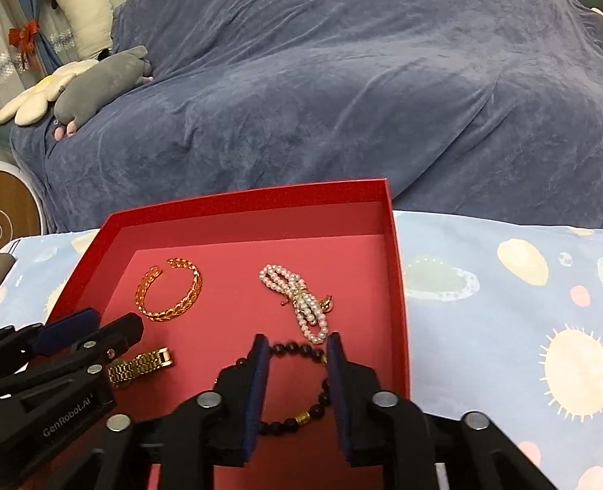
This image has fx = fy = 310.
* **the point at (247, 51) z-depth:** 83 cm
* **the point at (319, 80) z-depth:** 57 cm
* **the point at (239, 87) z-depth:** 62 cm
